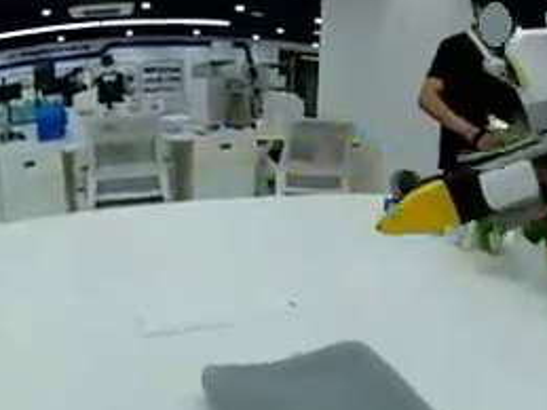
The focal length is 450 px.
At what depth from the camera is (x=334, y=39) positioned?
3.869 metres

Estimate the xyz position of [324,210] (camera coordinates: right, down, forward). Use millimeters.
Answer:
(123, 11, 1106)

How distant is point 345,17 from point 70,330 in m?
3.821

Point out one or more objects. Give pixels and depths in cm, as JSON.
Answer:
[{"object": "white bench", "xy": [15, 385], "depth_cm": 37.0}]

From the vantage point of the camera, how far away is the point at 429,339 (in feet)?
1.685

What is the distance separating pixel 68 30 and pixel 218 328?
21.576 feet

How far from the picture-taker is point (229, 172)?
2817mm

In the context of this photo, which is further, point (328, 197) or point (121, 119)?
point (121, 119)

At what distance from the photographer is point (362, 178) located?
2.972m

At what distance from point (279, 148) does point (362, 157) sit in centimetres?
55.0

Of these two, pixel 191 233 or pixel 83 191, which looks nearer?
pixel 191 233

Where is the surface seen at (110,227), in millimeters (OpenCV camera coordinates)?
(-337, 35, 898)

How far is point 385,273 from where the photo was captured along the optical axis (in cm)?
71.3

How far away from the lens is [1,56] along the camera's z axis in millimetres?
5554

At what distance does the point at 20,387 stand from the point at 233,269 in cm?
38.3

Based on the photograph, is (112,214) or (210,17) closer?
(112,214)

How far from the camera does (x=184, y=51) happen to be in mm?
6091

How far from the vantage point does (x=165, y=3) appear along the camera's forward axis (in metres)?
5.974
